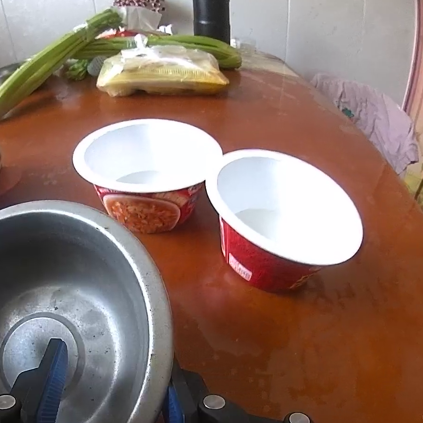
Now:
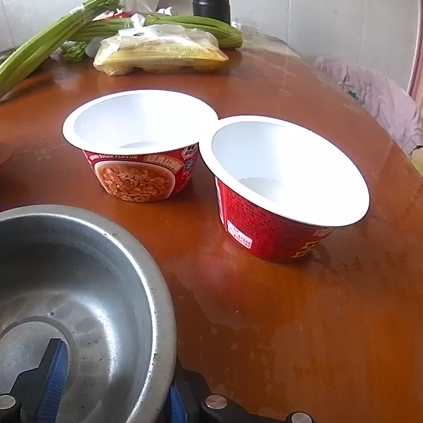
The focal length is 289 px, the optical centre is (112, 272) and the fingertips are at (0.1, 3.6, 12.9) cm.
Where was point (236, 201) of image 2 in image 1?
[238, 239]
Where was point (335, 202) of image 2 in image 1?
[329, 238]
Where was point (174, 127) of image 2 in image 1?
[179, 160]
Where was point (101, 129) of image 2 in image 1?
[109, 159]
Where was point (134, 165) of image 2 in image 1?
[143, 200]
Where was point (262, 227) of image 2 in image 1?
[261, 263]
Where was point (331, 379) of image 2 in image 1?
[322, 398]
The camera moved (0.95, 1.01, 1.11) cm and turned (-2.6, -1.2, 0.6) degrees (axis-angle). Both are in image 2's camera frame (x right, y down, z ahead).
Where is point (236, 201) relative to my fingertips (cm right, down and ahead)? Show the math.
Match in image 1: (238, 239)
Lens distortion: too large to triangulate
Estimated depth: about 13.5 cm
Right of the camera: about 6.4 cm
Down from the camera: about -3.7 cm
From the fingertips = (right, down, depth) - fingertips = (6.4, -3.7, 13.5) - (0.1, 3.6, 12.9) = (6.3, -7.3, 0.6) cm
Between the fingers? no
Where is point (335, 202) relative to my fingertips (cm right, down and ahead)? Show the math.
Match in image 1: (329, 238)
Lens distortion: too large to triangulate
Estimated depth: about 13.7 cm
Right of the camera: about 14.1 cm
Down from the camera: about -4.4 cm
From the fingertips = (right, down, depth) - fingertips = (14.1, -4.4, 13.7) - (0.1, 3.6, 12.9) = (14.0, -8.0, 0.8) cm
Between the fingers? no
